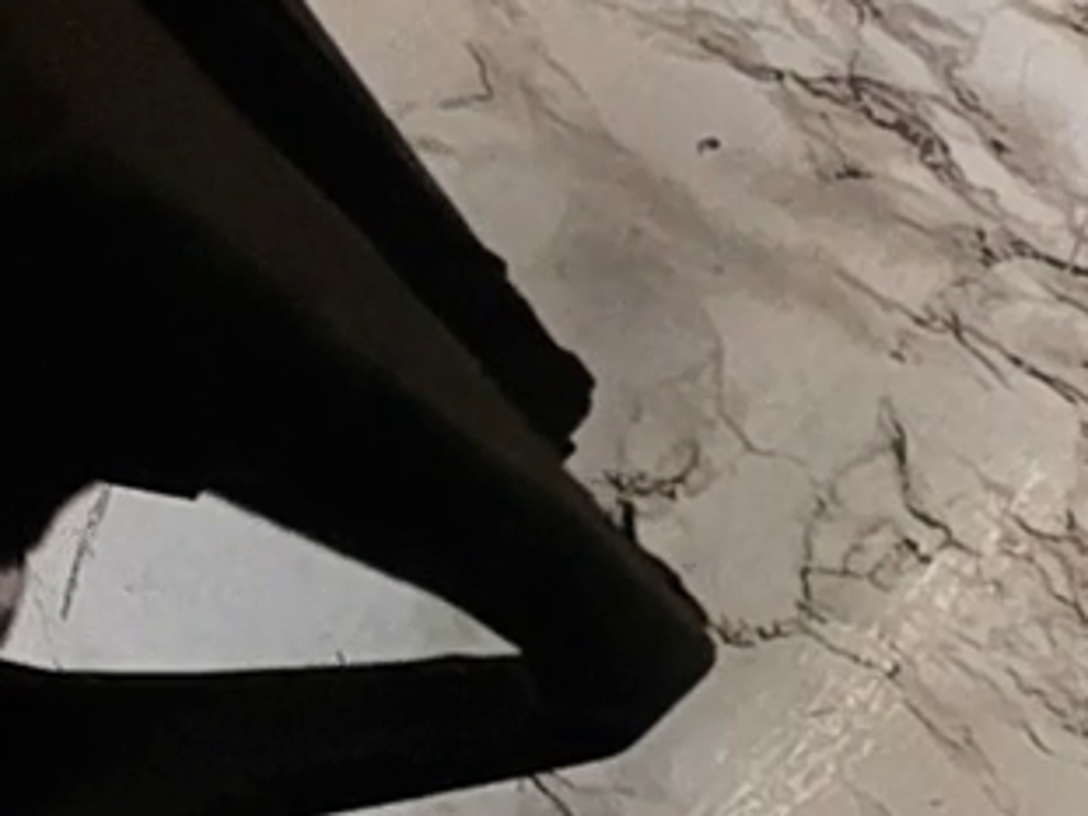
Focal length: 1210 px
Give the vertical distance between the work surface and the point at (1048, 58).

Its height is 0.000 m.

